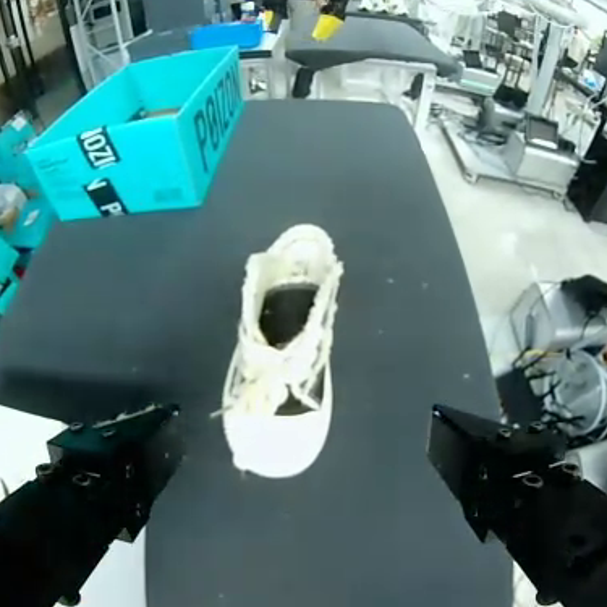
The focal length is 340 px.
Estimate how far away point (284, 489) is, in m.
0.27
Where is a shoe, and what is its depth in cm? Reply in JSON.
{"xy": [279, 392], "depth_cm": 26.1}
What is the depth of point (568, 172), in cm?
157.4
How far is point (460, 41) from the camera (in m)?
2.59
